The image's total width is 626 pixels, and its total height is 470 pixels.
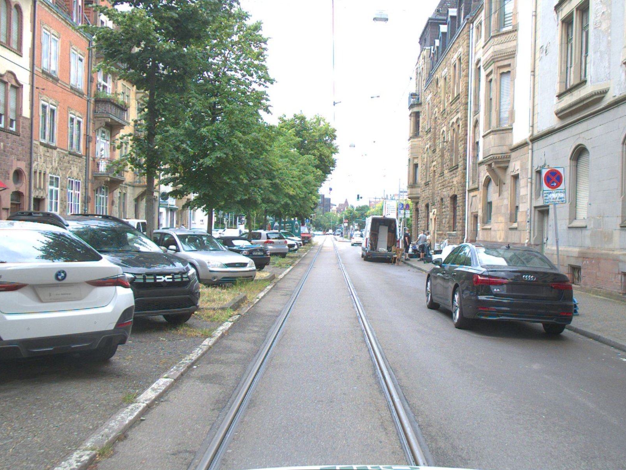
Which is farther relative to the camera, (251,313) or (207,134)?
(207,134)

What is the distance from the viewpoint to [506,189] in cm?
2485

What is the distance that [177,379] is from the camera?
632cm

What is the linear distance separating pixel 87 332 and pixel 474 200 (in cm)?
2671

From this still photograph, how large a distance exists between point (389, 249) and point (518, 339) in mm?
28052

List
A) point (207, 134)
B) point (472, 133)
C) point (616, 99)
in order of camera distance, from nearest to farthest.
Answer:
point (616, 99) < point (207, 134) < point (472, 133)

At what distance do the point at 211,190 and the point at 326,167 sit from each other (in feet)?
145

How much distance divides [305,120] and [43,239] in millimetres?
57591

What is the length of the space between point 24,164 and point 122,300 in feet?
92.3

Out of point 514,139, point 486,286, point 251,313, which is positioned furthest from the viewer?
point 514,139

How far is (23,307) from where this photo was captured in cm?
565

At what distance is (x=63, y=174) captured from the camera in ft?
117

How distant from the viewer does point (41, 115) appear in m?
32.9

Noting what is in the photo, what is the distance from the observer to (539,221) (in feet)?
70.3

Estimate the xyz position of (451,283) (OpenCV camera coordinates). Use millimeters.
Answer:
(2590, 867, 11723)

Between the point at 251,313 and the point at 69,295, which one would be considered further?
the point at 251,313

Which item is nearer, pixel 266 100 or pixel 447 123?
pixel 266 100

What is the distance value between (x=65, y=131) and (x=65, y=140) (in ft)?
1.60

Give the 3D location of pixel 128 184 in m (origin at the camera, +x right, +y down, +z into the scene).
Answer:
(-13.59, -3.55, 46.97)

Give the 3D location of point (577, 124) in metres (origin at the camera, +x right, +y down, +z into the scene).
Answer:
(7.61, -3.02, 17.92)

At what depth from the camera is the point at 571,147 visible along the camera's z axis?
60.2 ft

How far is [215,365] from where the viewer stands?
7.23 metres

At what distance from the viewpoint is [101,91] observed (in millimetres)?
40669
